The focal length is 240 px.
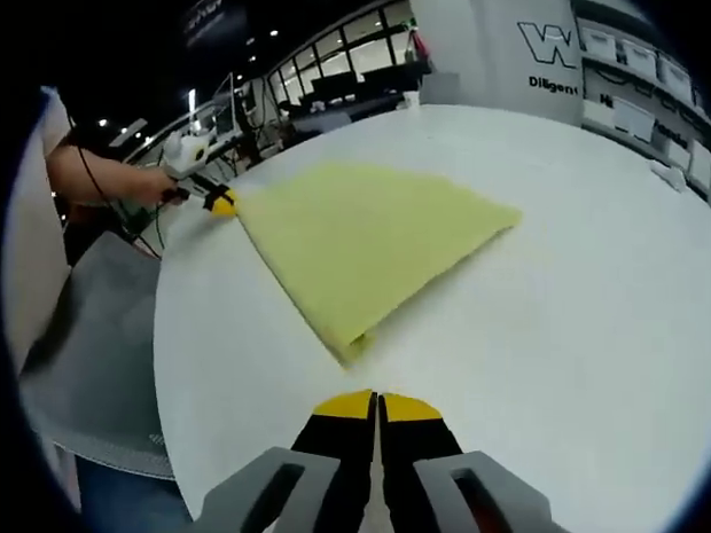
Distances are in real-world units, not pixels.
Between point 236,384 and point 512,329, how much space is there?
19.4 centimetres

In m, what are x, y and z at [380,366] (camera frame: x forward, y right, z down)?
(0.134, 0.014, 0.059)

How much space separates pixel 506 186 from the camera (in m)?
0.247

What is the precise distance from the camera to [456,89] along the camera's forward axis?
5.562 feet

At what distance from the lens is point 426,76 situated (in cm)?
181.1

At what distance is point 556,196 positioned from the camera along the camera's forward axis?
211 mm

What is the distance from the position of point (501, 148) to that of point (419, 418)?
0.457m

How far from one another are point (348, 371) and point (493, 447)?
0.096m

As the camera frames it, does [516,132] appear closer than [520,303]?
No

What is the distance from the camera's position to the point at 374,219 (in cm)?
24.9

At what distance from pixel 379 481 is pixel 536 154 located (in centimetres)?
49.6

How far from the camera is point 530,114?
1570 millimetres

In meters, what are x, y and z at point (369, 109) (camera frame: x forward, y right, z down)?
(2.030, 0.112, -1.550)

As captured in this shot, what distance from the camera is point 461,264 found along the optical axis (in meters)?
0.175

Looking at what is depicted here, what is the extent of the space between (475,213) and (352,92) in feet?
10.032

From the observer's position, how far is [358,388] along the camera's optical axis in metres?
0.128

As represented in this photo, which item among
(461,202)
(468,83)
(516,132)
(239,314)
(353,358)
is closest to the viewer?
(353,358)

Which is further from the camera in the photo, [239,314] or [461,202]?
[461,202]

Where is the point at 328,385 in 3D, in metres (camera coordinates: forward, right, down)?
(0.134, -0.017, 0.072)

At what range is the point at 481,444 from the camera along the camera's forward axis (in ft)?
0.278

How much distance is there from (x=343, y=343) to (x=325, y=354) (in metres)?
0.015

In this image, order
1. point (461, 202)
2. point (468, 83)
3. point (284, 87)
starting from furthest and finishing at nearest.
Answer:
1. point (284, 87)
2. point (468, 83)
3. point (461, 202)

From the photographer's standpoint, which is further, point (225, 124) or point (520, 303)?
point (225, 124)
